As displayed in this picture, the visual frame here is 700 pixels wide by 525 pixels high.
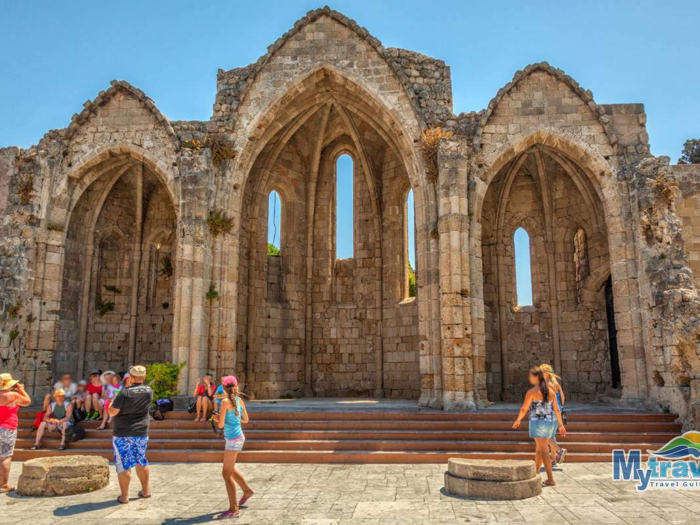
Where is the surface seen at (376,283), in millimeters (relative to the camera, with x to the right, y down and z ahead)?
(815, 662, 18038)

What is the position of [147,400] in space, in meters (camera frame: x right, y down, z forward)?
(-2.43, 1.66, 6.94)

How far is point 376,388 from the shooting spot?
57.7ft

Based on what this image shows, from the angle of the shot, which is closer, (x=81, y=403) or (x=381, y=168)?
(x=81, y=403)

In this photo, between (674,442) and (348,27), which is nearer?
(674,442)

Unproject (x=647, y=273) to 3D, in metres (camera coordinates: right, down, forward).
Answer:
(6.91, 0.25, 13.52)

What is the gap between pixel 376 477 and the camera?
28.2 ft

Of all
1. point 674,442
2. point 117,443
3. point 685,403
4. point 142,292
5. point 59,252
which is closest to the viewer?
point 117,443

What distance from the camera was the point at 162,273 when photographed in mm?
18550

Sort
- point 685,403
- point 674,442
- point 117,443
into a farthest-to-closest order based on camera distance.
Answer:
point 685,403 > point 674,442 > point 117,443

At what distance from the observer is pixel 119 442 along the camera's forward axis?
6762 mm

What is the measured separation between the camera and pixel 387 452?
33.2ft

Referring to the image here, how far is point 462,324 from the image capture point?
13.2m

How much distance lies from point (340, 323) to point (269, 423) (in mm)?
7074

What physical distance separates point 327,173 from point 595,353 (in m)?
9.84

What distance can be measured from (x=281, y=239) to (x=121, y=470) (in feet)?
40.0

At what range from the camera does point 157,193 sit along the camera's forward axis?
1850 cm

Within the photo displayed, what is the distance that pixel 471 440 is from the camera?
35.3ft

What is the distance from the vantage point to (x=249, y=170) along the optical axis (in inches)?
613

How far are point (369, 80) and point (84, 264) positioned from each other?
9714 mm

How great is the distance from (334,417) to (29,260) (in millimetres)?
9050

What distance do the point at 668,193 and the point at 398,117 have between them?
6.71 metres
